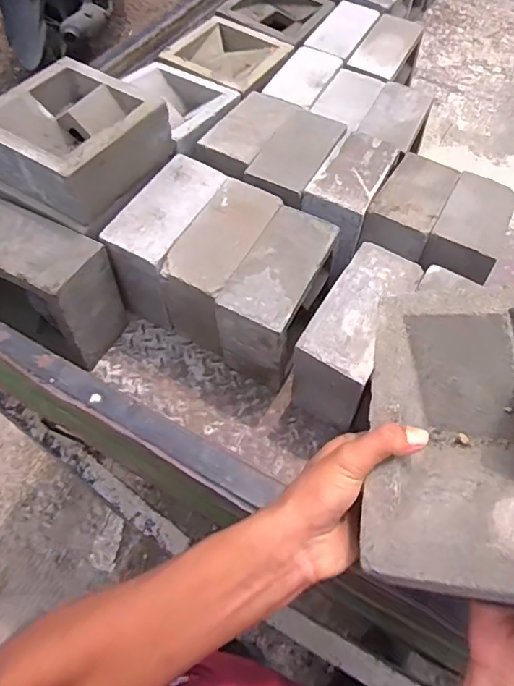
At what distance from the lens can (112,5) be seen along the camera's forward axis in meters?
2.20

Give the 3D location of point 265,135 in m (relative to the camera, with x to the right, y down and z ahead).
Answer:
(0.015, -0.352, 0.838)

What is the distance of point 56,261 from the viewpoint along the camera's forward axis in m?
0.71

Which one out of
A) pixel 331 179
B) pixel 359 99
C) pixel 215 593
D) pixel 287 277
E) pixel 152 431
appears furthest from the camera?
pixel 359 99

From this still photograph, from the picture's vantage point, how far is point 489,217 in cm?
75.2

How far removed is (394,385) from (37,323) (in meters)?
0.64

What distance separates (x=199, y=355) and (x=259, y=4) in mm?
822

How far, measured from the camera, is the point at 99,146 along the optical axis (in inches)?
27.15

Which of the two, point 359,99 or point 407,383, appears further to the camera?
point 359,99

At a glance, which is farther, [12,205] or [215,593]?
[12,205]

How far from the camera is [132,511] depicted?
92.0cm

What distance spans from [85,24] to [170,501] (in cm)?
182.6

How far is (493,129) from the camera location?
1.13 m

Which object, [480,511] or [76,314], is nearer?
[480,511]

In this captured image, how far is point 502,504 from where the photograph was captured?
350 millimetres

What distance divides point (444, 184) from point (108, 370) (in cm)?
62.4

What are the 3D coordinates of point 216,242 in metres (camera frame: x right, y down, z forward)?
(-0.057, -0.149, 0.746)

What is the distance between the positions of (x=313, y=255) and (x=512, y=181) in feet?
2.15

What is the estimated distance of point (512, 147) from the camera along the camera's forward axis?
111.2 centimetres

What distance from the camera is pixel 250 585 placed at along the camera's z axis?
1.254ft

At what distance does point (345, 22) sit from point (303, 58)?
171 millimetres

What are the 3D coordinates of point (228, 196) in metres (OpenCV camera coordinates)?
(-0.044, -0.228, 0.781)

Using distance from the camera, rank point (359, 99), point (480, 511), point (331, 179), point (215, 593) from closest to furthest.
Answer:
point (480, 511), point (215, 593), point (331, 179), point (359, 99)
